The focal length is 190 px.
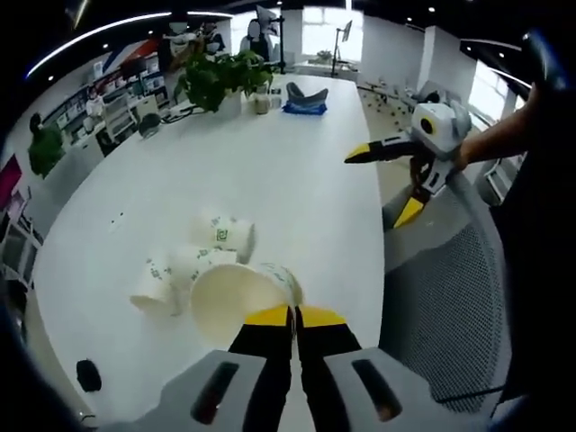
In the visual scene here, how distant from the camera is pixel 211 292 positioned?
10.3 cm

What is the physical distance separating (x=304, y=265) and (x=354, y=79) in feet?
10.667

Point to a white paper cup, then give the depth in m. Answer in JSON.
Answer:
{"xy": [236, 302], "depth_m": 0.106}

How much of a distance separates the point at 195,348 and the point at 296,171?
1.304 feet

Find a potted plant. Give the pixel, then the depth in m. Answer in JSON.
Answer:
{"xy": [215, 79], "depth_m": 0.482}

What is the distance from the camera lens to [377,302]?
238 mm

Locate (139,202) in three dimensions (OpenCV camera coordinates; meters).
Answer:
(-0.384, -0.034, 0.366)

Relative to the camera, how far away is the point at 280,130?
57.7cm

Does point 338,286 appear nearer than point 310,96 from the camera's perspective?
Yes

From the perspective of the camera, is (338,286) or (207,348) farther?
(338,286)

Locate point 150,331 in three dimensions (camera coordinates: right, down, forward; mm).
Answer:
(-218, 179, 190)

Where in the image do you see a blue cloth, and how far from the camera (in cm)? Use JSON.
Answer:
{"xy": [305, 110], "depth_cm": 65.7}

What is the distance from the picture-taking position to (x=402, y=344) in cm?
20.3

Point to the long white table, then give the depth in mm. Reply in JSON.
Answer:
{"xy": [270, 163], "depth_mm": 450}

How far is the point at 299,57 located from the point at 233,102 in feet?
16.319

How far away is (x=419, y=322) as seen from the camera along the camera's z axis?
200 millimetres

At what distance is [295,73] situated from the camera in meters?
2.715

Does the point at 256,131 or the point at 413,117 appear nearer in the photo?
the point at 413,117

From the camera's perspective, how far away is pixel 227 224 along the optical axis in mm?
254

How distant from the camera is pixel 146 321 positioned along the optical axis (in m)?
0.199

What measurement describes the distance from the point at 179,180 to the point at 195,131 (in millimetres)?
305
